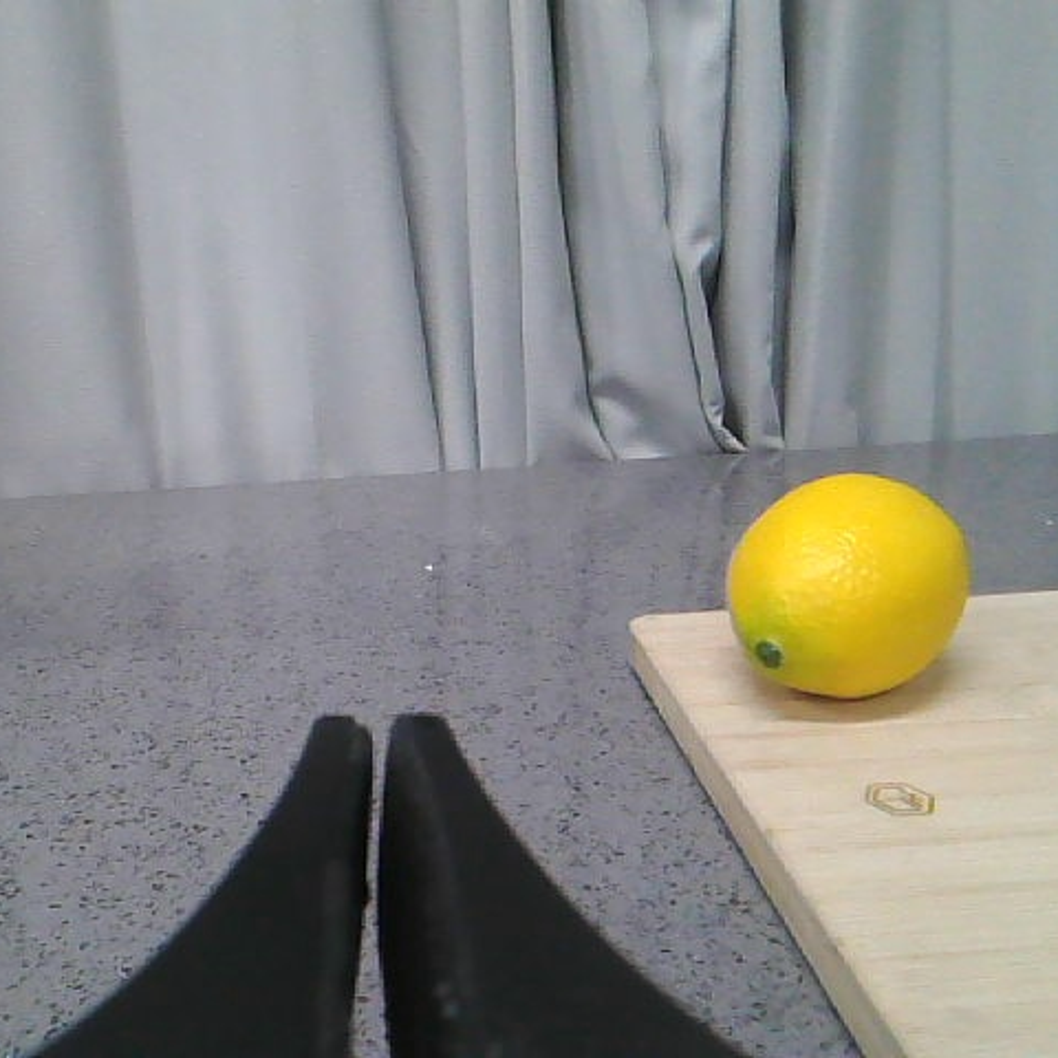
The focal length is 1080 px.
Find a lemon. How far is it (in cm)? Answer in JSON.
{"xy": [851, 571], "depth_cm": 32.5}
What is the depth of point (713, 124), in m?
0.675
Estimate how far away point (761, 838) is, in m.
0.286
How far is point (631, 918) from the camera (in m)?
0.281
